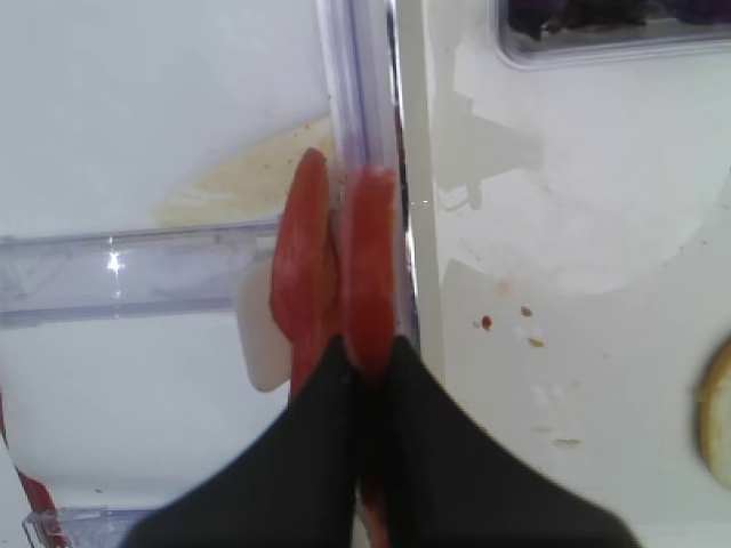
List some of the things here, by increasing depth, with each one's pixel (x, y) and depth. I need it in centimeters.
1. clear plastic divided tray: [529, 33]; 17.5 cm
2. clear plastic divided tray: [150, 154]; 20.1 cm
3. pale yellow flat object: [252, 185]; 20.2 cm

